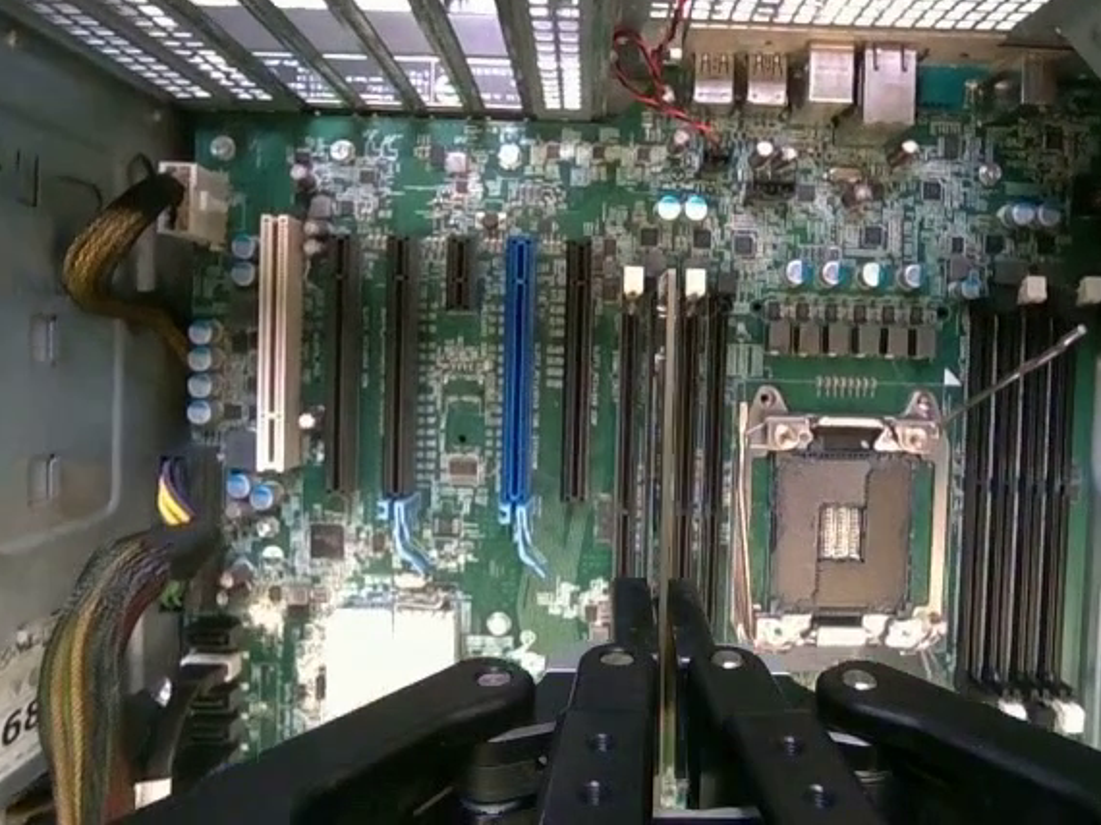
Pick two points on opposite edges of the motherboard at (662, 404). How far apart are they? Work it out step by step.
Actual span ≈ 31.9 cm
Endpoints: (195, 439), (1087, 374)
Apparent span = √((1087 − 195)² + (439 − 374)²) = 894 px
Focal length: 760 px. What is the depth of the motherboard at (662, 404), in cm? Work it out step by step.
Depth = focal length × actual span ÷ apparent span = 760 × 31.9 ÷ 894 = 27.1 cm
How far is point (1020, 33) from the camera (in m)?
0.230
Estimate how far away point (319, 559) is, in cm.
26.8
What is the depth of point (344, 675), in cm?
26.7
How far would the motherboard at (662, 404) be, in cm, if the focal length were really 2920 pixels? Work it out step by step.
Depth = focal length × actual span ÷ apparent span = 2920 × 31.9 ÷ 894 = 104.2 cm
